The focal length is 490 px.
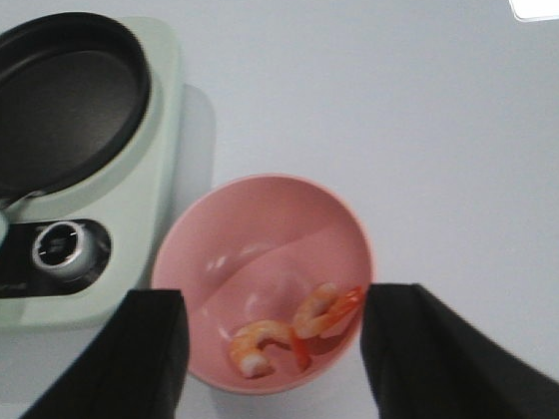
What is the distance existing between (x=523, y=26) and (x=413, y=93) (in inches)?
4.63

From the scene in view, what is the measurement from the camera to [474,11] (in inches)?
17.47

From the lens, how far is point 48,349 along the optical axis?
1.158 ft

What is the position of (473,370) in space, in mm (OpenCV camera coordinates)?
(29, 24, 77)

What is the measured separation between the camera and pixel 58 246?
0.30 meters

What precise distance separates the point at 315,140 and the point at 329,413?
202 millimetres

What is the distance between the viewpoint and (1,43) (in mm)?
387

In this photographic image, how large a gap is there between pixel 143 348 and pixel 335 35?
41.6 cm

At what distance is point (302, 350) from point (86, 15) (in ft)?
1.01

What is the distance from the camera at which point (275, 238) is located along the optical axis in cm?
34.4

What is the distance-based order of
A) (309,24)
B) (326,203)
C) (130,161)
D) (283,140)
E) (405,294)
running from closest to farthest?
(405,294) → (326,203) → (130,161) → (283,140) → (309,24)

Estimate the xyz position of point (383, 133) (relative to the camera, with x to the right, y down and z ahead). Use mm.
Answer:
(84, -62, 397)

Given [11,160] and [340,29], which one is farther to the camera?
[340,29]

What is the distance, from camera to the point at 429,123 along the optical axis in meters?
0.40

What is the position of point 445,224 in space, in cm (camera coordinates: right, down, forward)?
(11.9, 1.1, 35.8)

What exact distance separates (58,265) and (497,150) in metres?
0.32

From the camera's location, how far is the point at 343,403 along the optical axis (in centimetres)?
31.4

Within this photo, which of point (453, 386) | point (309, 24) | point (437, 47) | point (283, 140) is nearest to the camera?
point (453, 386)

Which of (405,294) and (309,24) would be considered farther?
(309,24)

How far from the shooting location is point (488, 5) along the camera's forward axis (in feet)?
1.46

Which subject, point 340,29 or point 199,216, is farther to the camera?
point 340,29

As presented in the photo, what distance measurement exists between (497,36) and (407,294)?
15.60 inches

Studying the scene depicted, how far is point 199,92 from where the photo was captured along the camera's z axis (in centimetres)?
43.8
